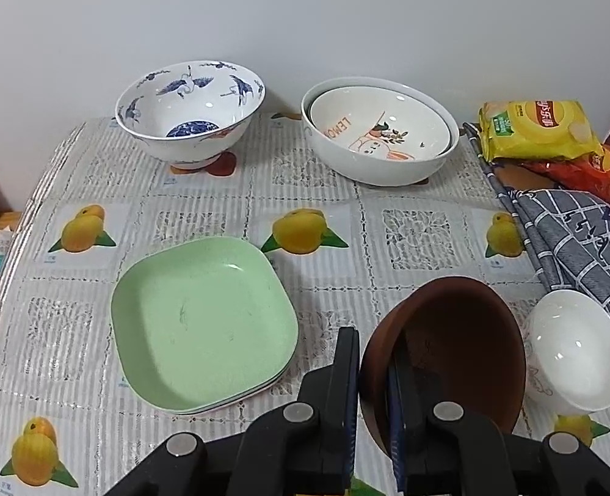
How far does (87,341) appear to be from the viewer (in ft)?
0.973

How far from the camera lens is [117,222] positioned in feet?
1.246

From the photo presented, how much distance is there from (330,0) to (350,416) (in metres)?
0.487

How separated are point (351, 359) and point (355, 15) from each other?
472 mm

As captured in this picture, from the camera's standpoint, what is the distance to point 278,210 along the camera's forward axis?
1.342 ft

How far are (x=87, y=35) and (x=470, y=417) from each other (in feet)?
1.937

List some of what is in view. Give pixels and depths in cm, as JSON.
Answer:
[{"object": "bench", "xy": [424, 235], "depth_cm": 39.9}]

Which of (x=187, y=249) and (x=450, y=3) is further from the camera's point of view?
(x=450, y=3)

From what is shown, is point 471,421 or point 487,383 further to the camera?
point 487,383

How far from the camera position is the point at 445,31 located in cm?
44.0

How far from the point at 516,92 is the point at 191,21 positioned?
509mm

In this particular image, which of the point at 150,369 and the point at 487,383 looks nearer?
the point at 487,383

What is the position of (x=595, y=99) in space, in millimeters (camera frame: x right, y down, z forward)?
(523, -282, 501)

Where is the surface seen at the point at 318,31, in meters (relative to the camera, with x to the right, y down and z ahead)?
(0.008, -0.287, 0.444)

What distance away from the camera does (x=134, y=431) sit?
0.255m

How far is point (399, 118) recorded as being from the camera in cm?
49.5

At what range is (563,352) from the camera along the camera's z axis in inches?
11.91

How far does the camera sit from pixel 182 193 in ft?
1.355
